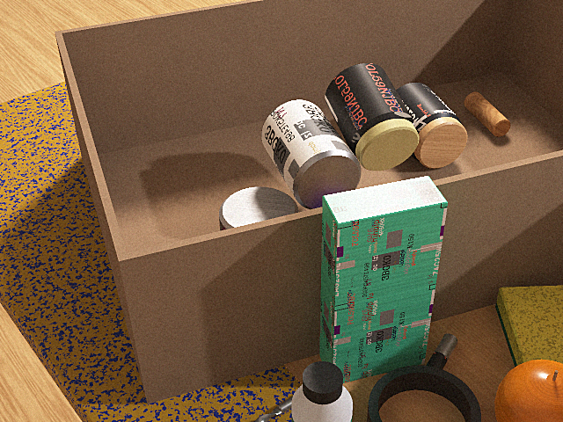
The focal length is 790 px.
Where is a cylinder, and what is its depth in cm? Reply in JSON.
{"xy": [487, 114], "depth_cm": 99.8}
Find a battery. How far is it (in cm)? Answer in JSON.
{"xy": [442, 352], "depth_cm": 71.1}
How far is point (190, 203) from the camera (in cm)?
90.5
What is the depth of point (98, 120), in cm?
95.6
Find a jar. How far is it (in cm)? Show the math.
Position in the image: (371, 117)
Opposite edges: (346, 69), (397, 164)
Size in pixels = √((397 − 346)² + (164 − 69)²) = 108 px
Actual size ≈ 11.2 cm
Depth = focal length × actual size ÷ size in pixels = 790 × 11.2 ÷ 108 = 81.9 cm
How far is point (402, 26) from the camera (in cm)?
102.1
